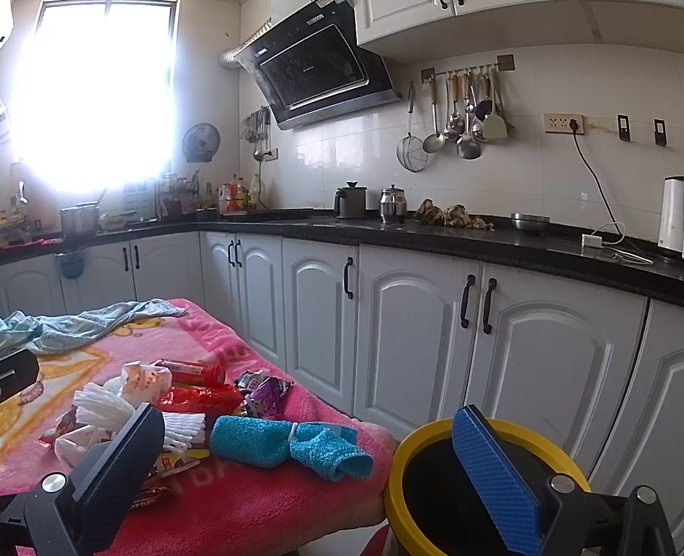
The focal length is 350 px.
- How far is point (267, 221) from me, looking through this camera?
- Approximately 5 feet.
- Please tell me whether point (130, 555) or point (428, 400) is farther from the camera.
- Point (428, 400).
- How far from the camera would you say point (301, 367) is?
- Approximately 4 feet.
